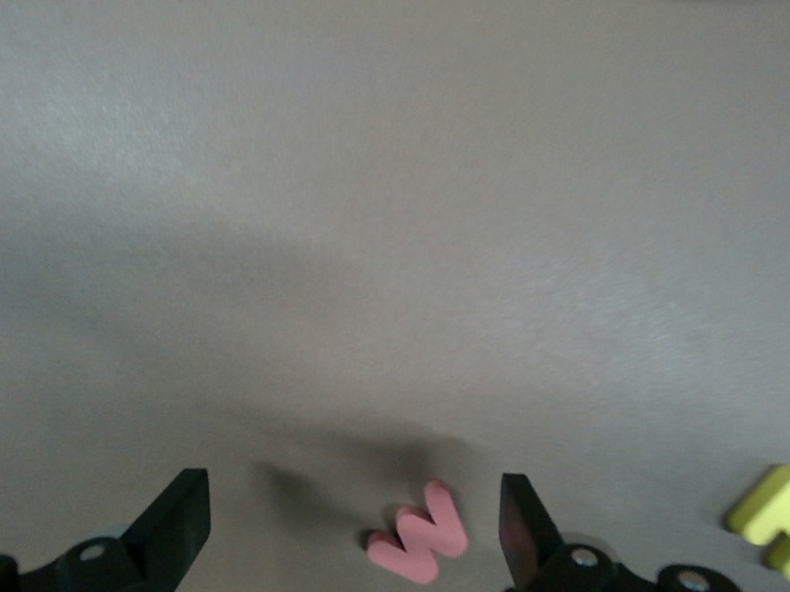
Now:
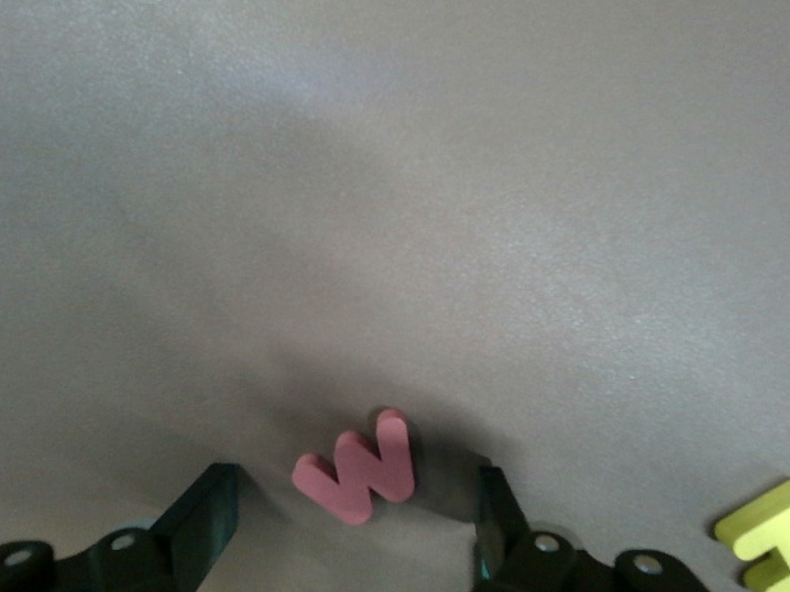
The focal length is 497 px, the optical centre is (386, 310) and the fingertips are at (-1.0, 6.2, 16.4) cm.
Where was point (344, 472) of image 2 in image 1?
[408, 542]
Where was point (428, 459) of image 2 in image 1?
[472, 514]
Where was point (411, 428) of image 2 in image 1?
[453, 493]
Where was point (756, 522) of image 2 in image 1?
[759, 510]
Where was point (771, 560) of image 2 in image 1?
[785, 540]
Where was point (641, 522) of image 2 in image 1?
[662, 529]
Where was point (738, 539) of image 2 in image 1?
[749, 528]
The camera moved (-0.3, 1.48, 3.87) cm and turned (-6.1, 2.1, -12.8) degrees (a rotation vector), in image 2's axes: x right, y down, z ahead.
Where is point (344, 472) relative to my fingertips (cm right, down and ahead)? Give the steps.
Match in image 1: (408, 542)
Lens distortion: small
With the camera's turn undone = (408, 542) rotated by (6.1, -2.1, 12.8) degrees = (345, 478)
Parallax in y = 478 - 472 = 6 px, too small to triangulate
Depth by eye ≈ 14.3 cm
Right of the camera = (x - centre x) * depth / focal length = (344 - 386) * 14.3 / 497 = -1.2 cm
Down from the camera = (y - centre y) * depth / focal length = (472 - 310) * 14.3 / 497 = 4.7 cm
Offset = (right, down, depth) - fingertips = (-1.2, 4.7, 14.3) - (-1.0, 6.2, 16.4) = (-0.2, -1.5, -2.1) cm
Is that point where the fingertips would close? maybe
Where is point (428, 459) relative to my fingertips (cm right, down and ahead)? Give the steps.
Match in image 1: (472, 514)
Lens distortion: small
With the camera's turn undone = (472, 514) rotated by (6.1, -2.1, 12.8) degrees = (411, 465)
Parallax in x = 411 - 428 = -17 px
Pixels from centre = 411 - 386 = 25 px
Depth = (focal length * move right - pixels from centre * move ahead) / parallax = (497 * (-0.3) - 25 * 3.87) / (-17) = (-149.1 - 96.75) / (-17) = -245.85 / (-17) = 14.5 cm
Right of the camera = (x - centre x) * depth / focal length = (428 - 386) * 14.5 / 497 = 1.2 cm
Down from the camera = (y - centre y) * depth / focal length = (459 - 310) * 14.5 / 497 = 4.3 cm
Offset = (right, down, depth) - fingertips = (1.2, 4.3, 14.5) - (-1.0, 6.2, 16.4) = (2.2, -1.9, -1.9) cm
Is that point where the fingertips would close? no
